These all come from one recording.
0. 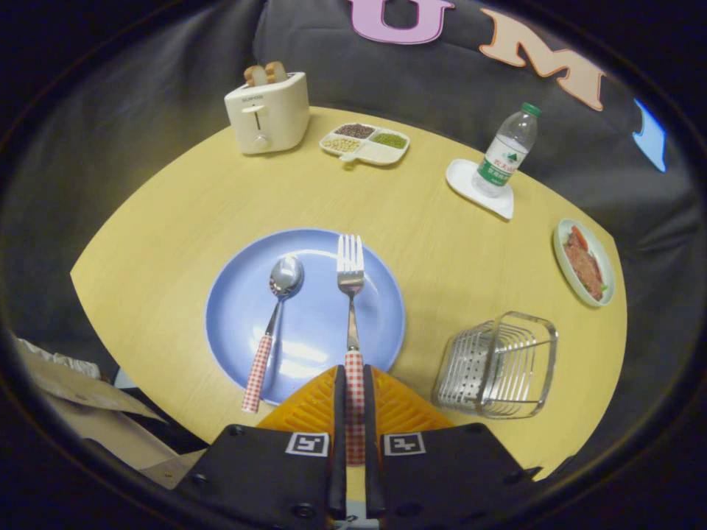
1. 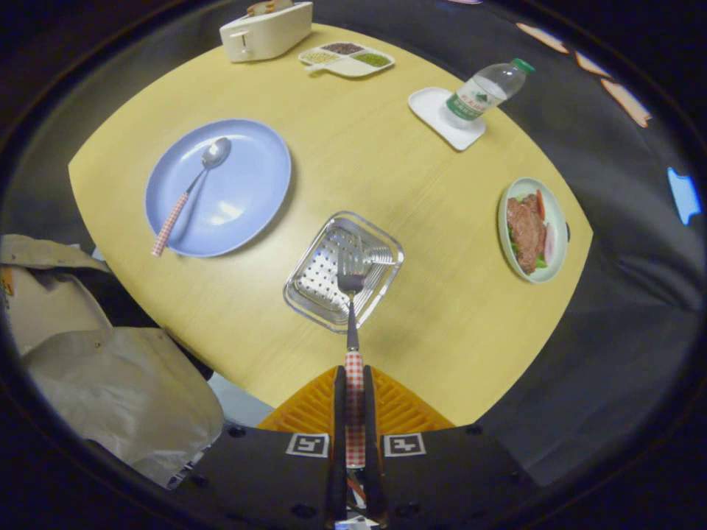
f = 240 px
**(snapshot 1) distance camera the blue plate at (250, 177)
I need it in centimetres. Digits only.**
28.1

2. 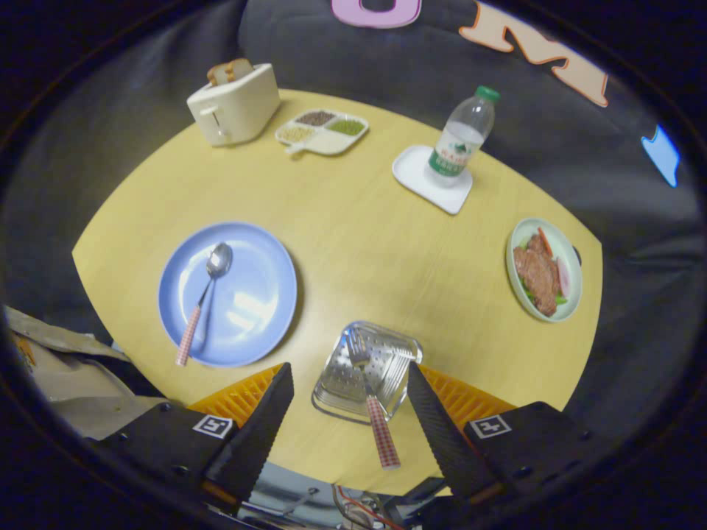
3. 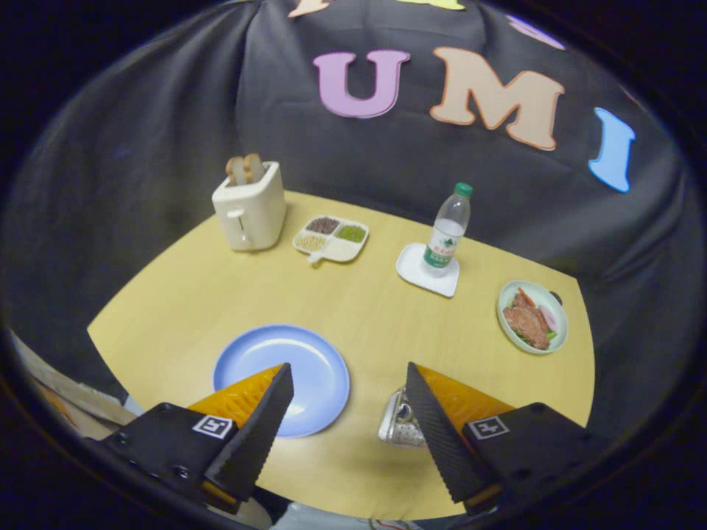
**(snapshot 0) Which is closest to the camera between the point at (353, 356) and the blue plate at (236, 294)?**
point at (353, 356)

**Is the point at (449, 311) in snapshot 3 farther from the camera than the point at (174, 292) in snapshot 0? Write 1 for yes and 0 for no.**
1

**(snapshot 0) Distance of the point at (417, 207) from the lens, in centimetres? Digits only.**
35.3

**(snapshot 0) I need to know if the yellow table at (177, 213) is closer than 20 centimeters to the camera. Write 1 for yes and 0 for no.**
0

